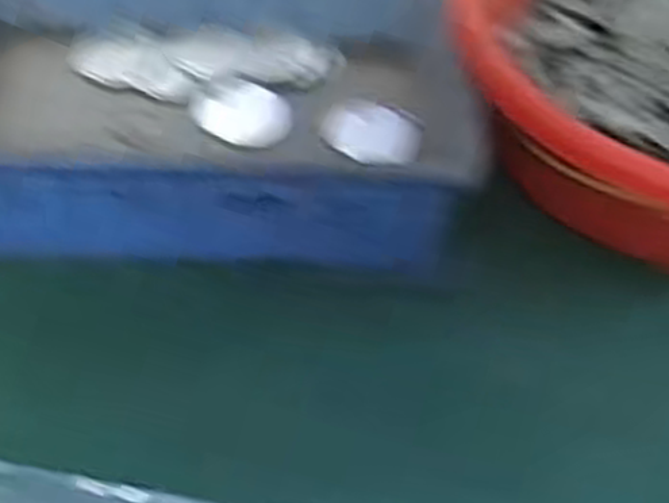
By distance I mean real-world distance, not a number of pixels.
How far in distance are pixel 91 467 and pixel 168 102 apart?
189 mm

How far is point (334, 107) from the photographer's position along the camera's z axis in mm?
547

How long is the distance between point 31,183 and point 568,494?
0.827ft

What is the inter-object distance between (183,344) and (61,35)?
186mm

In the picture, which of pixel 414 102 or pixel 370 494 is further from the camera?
pixel 414 102

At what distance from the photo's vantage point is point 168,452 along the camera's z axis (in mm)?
467

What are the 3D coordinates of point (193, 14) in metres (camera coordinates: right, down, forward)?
(-0.073, -0.123, 0.560)

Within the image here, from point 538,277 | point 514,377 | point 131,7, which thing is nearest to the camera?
point 514,377

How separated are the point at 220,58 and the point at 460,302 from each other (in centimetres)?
18.8

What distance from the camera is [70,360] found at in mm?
471

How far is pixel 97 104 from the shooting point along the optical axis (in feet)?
1.755

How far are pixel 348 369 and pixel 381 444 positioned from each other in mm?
37

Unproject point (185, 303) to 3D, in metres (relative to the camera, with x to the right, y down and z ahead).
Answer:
(-0.068, 0.024, 0.487)

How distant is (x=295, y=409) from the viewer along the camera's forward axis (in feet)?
1.545

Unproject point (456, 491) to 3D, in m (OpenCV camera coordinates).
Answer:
(0.050, 0.099, 0.435)

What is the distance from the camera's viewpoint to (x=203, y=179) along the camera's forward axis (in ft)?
1.463

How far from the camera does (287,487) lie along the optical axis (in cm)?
46.0

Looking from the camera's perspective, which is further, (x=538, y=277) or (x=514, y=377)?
(x=538, y=277)

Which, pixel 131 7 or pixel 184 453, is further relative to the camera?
pixel 131 7

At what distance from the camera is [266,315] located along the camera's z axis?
1.592ft

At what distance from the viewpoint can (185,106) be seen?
54.1 centimetres

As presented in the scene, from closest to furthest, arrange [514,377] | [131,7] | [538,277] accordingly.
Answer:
1. [514,377]
2. [538,277]
3. [131,7]

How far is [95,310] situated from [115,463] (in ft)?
0.227
